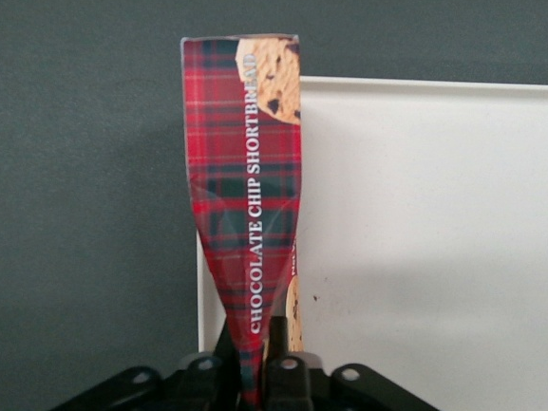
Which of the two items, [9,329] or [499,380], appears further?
[499,380]

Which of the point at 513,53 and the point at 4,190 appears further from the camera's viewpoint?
the point at 513,53

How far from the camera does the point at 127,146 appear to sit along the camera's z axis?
0.692 ft

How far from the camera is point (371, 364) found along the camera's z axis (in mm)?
222

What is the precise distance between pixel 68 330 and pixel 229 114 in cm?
17.2

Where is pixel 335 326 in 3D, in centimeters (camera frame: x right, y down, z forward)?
(3.7, 7.4, 22.0)

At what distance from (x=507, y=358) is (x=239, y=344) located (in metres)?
0.21

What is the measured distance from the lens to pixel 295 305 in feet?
0.53

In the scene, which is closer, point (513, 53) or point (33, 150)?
point (33, 150)

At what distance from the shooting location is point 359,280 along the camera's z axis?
0.22m

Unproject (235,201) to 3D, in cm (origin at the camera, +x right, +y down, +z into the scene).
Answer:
(-1.1, -0.1, 10.9)

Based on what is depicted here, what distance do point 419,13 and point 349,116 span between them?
0.268ft

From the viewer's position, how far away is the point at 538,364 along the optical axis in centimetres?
23.6

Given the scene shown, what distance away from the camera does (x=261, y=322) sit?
0.370ft

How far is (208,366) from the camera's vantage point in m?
0.12

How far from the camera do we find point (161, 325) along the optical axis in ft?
0.70

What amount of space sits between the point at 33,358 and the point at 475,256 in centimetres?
26.9

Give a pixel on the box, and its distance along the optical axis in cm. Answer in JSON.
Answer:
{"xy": [244, 170], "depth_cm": 10.8}
